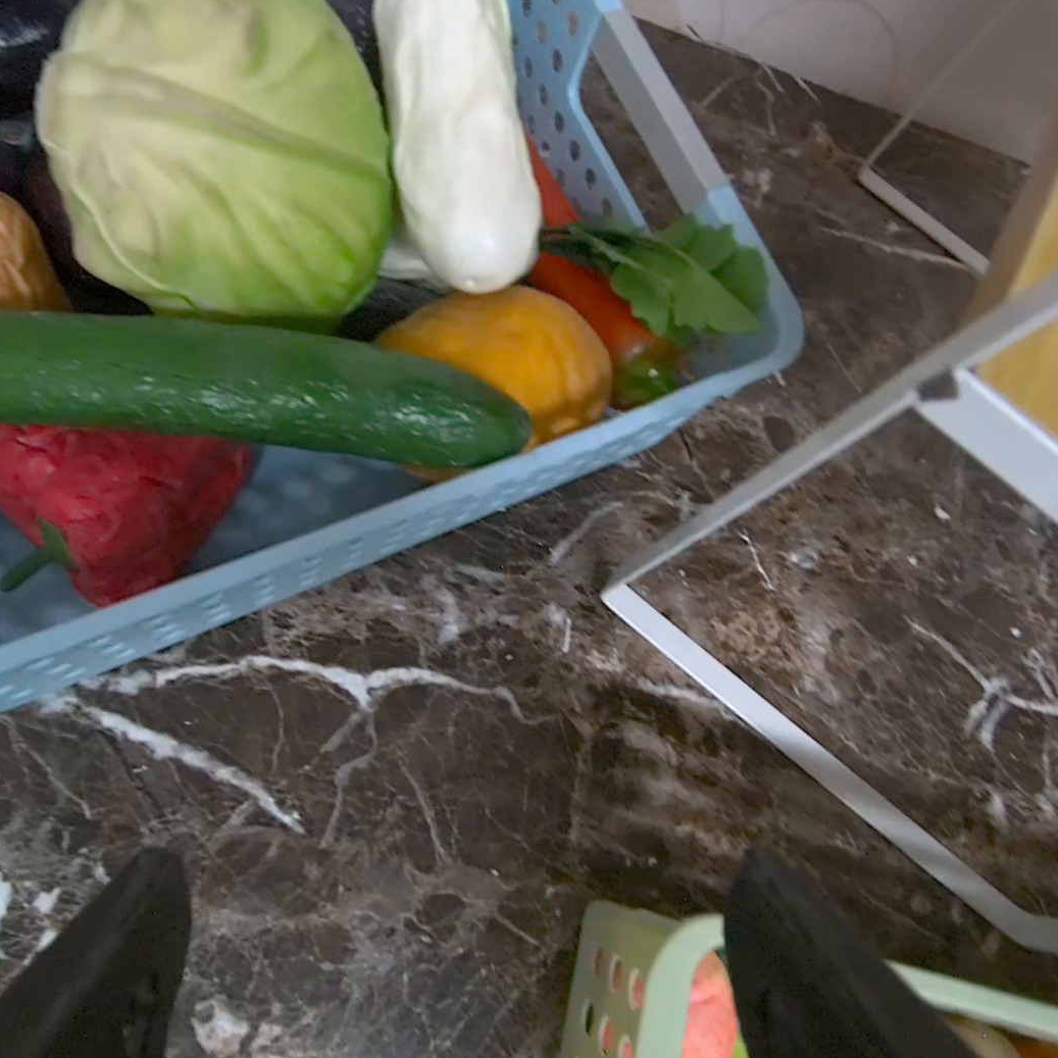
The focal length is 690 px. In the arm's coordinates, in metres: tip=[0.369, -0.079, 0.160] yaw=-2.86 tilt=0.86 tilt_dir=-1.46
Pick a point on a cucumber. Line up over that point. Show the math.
Cucumber: pixel (141, 382)
Going straight down, the gripper lands at: (356, 838)
Offset right in the picture ≈ -0.066 m
Offset up in the picture ≈ 0.101 m
Picture right, in the arm's axes = (cos(yaw), sin(yaw)) = (cos(-2.86), sin(-2.86)) = (-0.961, -0.278)
Picture up, in the arm's axes = (-sin(yaw), cos(yaw)) = (0.278, -0.961)
Move = offset right · picture right + offset up · picture up = -0.066 · (-0.961, -0.278) + 0.101 · (0.278, -0.961) = (0.092, -0.079) m
Target = tip + move = (0.369, -0.079) + (0.092, -0.079) = (0.461, -0.158) m
Length of the move = √(0.092² + (-0.079)²) = 0.121 m
Lined up before the move (within 0.02 m)? 0.121 ≥ 0.02, so no
